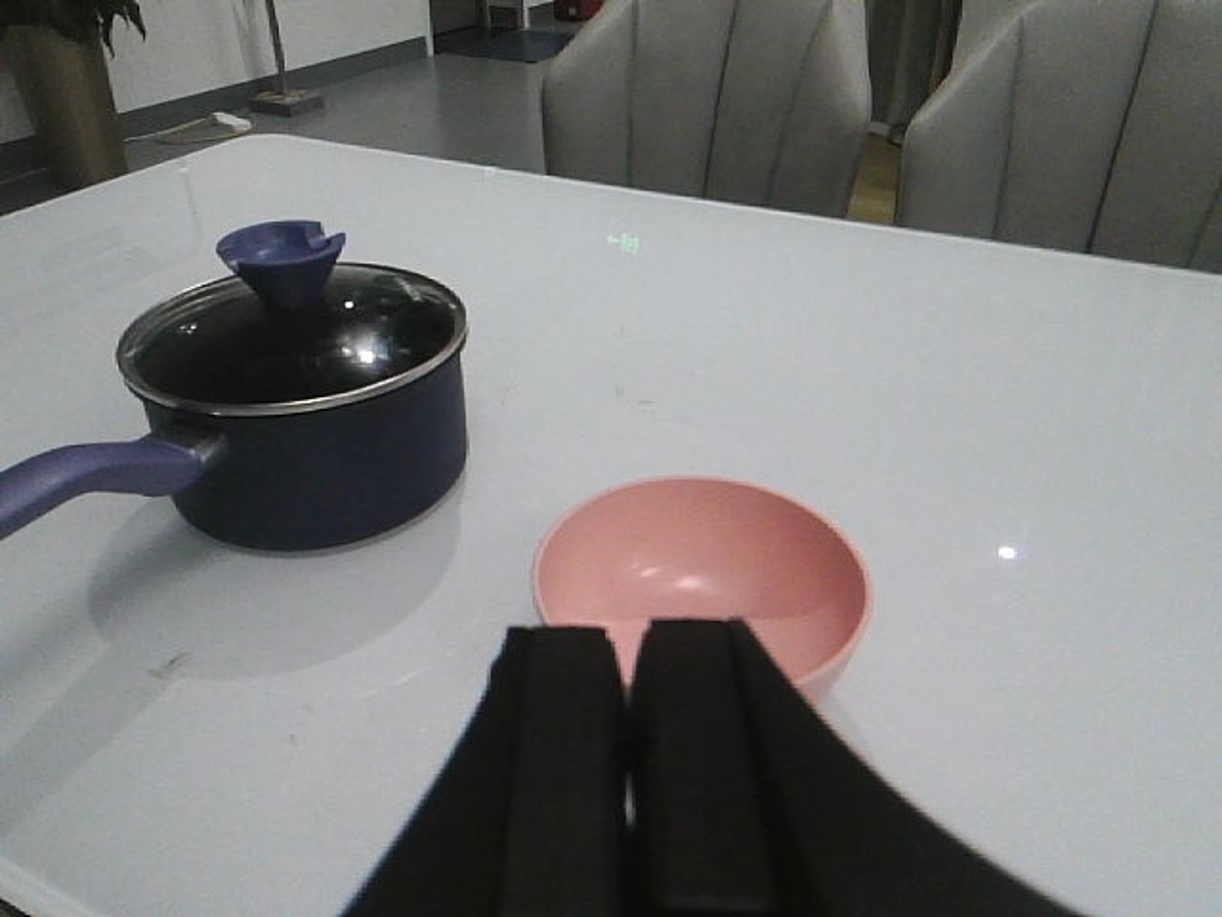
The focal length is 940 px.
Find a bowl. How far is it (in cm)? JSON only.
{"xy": [705, 575], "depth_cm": 43.7}
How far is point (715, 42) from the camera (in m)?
1.367
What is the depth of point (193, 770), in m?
0.365
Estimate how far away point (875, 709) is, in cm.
39.0
